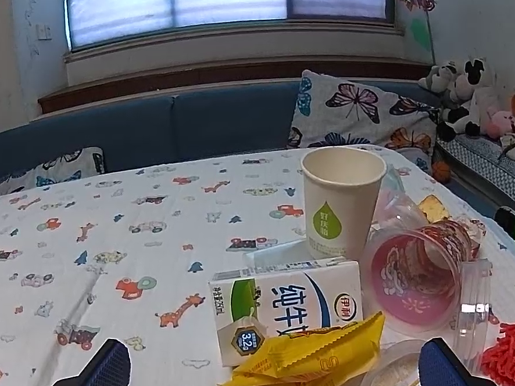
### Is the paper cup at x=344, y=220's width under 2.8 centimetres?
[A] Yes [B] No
B

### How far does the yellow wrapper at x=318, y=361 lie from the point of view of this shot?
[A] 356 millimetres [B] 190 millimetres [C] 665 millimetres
B

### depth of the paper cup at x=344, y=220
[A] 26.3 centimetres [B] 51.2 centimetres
A

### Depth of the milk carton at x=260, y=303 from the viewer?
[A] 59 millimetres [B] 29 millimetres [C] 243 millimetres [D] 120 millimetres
C

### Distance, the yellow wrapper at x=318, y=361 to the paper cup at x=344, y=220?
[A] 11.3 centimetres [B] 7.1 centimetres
A

